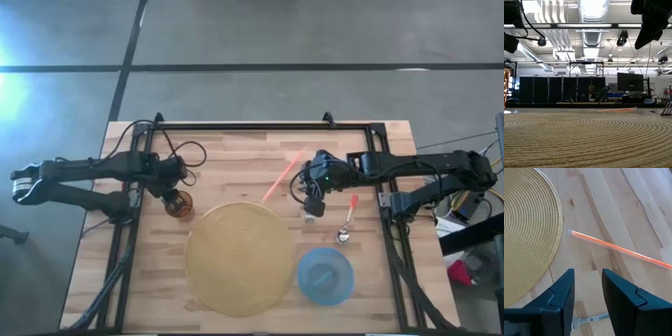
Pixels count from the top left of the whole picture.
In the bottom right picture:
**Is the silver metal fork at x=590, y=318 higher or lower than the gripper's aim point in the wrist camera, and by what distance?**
Nudge it 14.8 cm down.

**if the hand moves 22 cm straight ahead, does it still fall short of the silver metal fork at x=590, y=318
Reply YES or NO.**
NO

